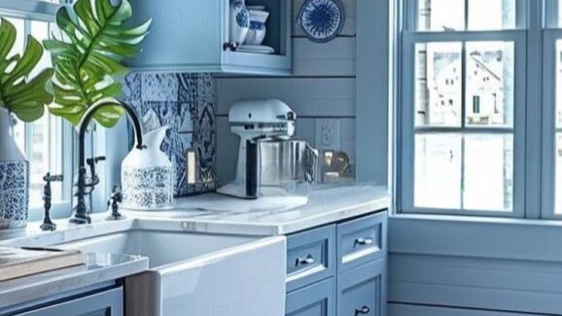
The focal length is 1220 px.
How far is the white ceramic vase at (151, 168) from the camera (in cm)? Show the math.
Endpoints: (149, 130), (153, 210)
True size ≈ 24.3 cm
Apparent size = √((153 - 149)² + (210 - 130)²) = 80 px
Distance = focal length × true size / apparent size = 1220 × 24.3 / 80 = 370.6 cm
